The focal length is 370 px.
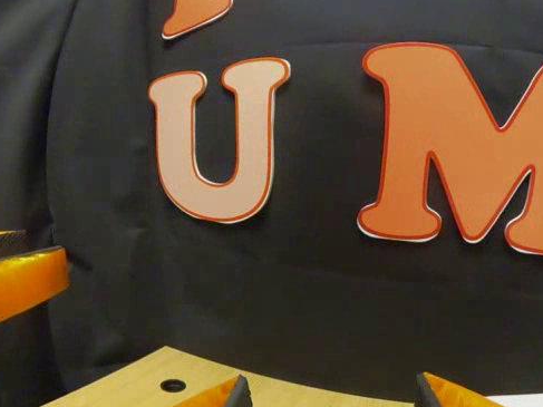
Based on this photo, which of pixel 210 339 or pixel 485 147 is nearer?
pixel 485 147

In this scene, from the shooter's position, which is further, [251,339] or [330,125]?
[251,339]

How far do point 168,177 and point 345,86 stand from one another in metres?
0.350

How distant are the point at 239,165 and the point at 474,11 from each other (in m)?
0.419

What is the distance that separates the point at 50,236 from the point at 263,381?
20.54 inches

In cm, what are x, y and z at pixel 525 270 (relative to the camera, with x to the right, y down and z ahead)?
(32.7, 9.5, 36.9)

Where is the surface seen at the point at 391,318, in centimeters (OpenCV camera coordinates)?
(17.3, 19.0, 47.4)

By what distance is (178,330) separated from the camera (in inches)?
27.60

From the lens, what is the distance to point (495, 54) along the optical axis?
337 millimetres

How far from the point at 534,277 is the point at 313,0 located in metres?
0.536

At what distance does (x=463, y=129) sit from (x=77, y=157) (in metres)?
0.640

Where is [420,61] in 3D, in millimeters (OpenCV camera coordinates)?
(176, -204, 382)

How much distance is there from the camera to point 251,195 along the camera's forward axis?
540 millimetres

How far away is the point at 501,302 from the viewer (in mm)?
392

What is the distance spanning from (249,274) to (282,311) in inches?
3.48

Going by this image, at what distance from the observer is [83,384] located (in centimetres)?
61.3

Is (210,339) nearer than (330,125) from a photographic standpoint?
No

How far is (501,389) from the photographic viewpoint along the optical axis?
40.6 centimetres

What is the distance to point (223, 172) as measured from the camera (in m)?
0.560

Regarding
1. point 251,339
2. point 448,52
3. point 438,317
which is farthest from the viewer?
point 251,339

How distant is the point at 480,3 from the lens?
0.332 metres

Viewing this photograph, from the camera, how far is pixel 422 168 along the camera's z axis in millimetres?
410

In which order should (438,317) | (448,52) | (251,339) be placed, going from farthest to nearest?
(251,339)
(438,317)
(448,52)
